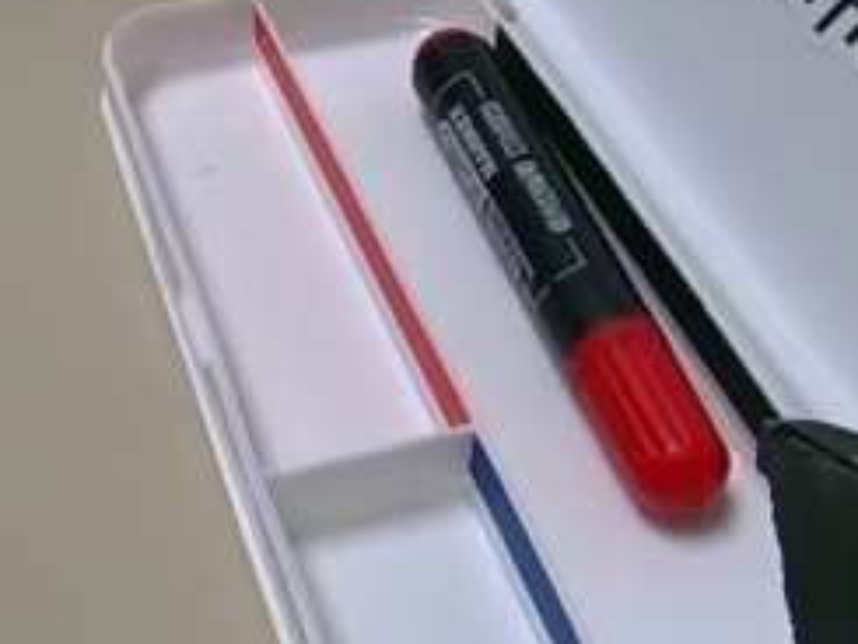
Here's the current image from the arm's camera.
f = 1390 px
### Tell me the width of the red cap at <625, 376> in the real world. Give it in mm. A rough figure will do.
17 millimeters.

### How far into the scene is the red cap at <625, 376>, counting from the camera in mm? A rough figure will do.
227 millimeters.

